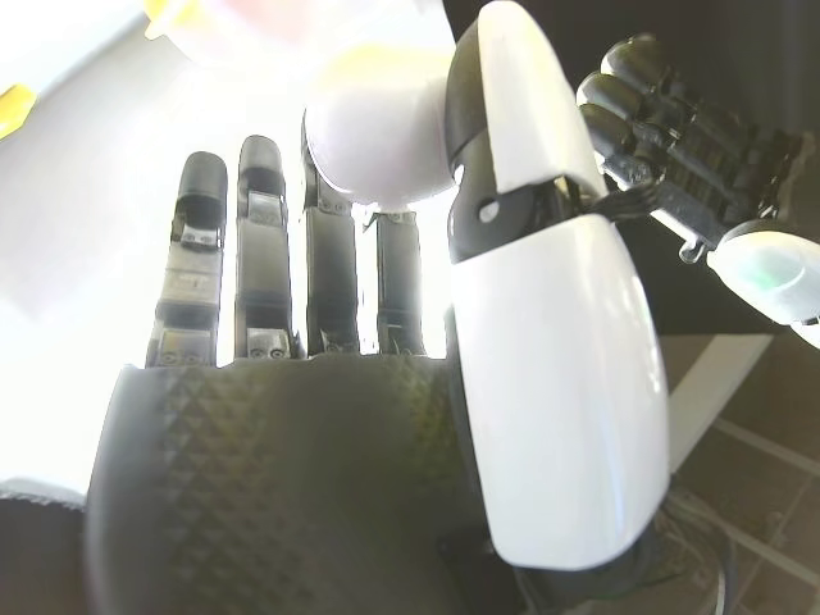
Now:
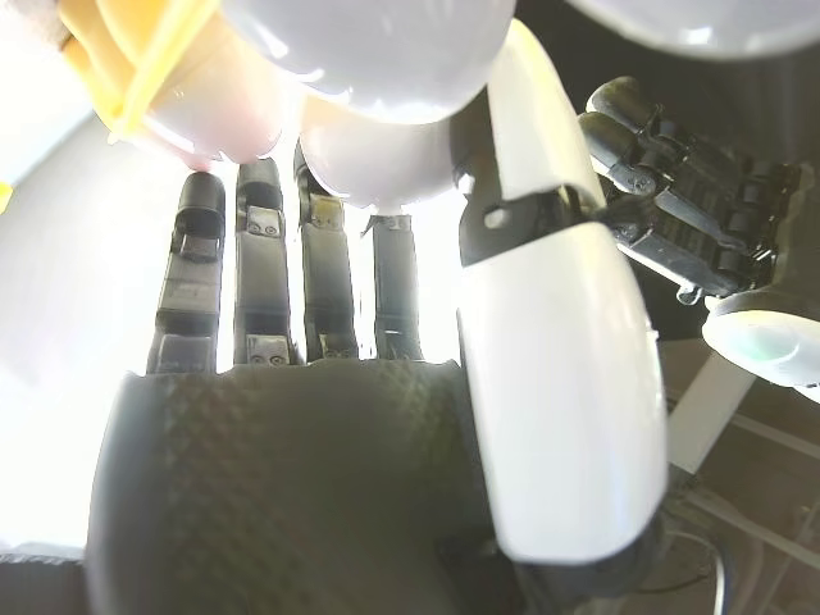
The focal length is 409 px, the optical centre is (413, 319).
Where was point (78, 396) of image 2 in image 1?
[80, 339]
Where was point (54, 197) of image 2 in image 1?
[72, 134]
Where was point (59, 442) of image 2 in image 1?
[57, 385]
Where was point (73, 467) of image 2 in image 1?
[69, 412]
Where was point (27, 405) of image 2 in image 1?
[28, 344]
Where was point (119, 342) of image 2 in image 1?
[125, 287]
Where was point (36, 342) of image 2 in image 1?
[42, 280]
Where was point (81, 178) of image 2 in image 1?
[100, 117]
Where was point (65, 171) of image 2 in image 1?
[85, 108]
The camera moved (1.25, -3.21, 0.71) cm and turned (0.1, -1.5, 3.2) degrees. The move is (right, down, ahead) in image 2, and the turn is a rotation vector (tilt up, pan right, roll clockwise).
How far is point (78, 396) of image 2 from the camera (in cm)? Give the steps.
In image 1: (80, 339)
Lens distortion: too large to triangulate
Depth ≈ 33.1 cm
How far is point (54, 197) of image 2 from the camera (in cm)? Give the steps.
In image 1: (72, 134)
Lens distortion: too large to triangulate
Depth ≈ 28.2 cm
